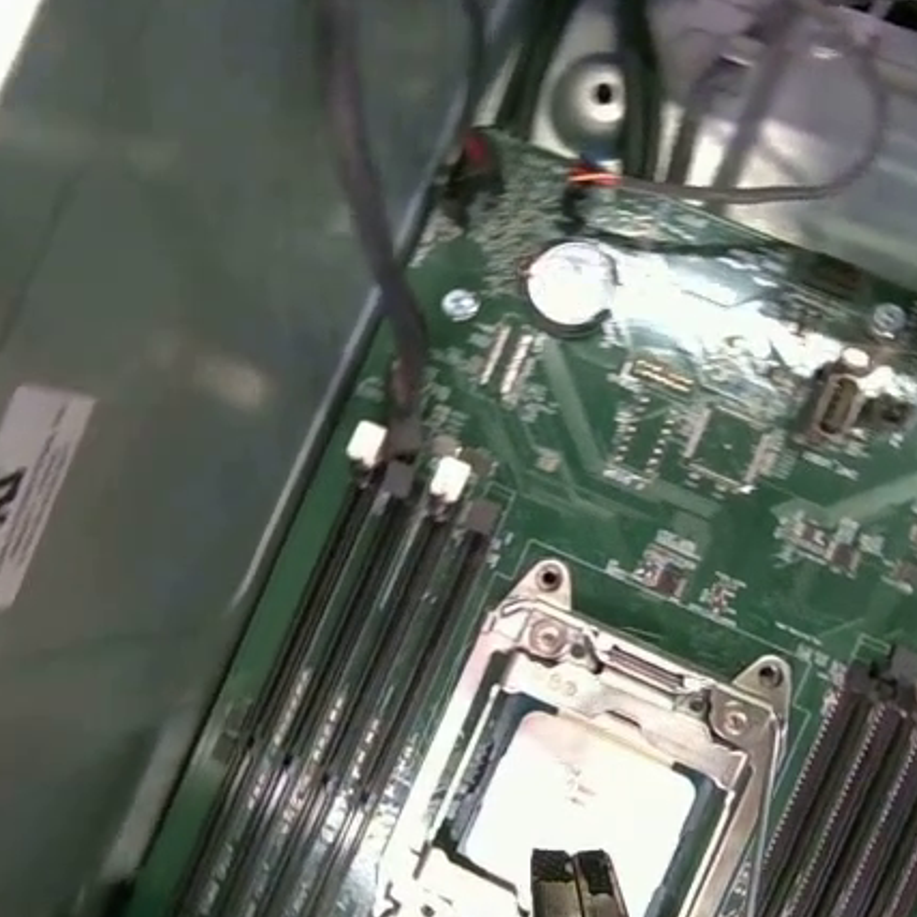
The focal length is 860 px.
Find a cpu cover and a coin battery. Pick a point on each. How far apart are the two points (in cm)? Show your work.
Cpu cover: pixel (626, 671), depth: about 19.5 cm
Coin battery: pixel (565, 280), depth: about 20.0 cm
Difference across the image: about 9.1 cm
Depth difference = 20.0 - 19.5 = 0.5 cm
Straight-line distance = sqrt(difference across the image^2 + depth difference^2) = sqrt(9.1^2 + 0.5^2) = 9.1 cm
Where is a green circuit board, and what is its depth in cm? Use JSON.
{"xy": [739, 445], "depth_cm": 20.0}
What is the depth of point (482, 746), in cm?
20.1
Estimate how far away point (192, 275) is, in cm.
12.1
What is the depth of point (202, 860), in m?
0.206
